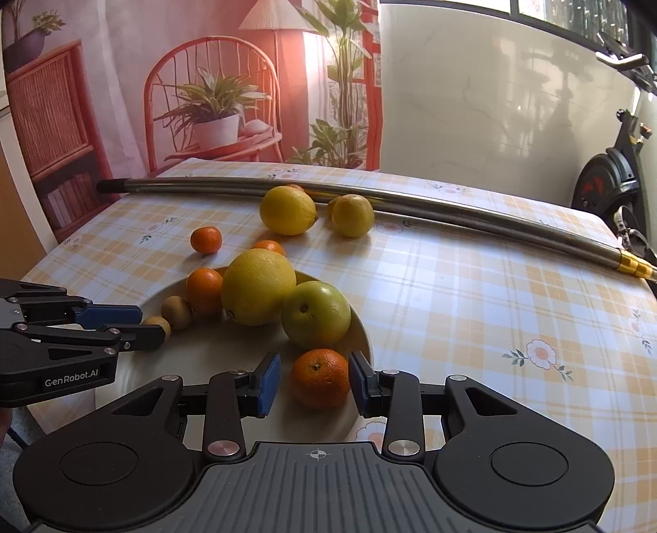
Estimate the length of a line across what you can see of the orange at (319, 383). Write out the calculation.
Real span ≈ 3.6 cm
Edges: (317, 348), (322, 408)
Span in the image = sqrt((322 - 317)^2 + (408 - 348)^2) = 60 px
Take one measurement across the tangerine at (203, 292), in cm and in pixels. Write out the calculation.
Real span ≈ 3.8 cm
Edges: (203, 314), (204, 267)
Span in the image = sqrt((204 - 203)^2 + (314 - 267)^2) = 47 px
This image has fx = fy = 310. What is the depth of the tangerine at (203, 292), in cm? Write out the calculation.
Depth = focal length * real span / span in the image = 310 * 3.8 / 47 = 25.1 cm
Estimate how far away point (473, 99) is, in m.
1.008
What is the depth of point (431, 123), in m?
1.148
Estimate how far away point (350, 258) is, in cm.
30.5
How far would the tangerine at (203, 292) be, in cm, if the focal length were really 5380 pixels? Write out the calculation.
Depth = focal length * real span / span in the image = 5380 * 3.8 / 47 = 435.0 cm
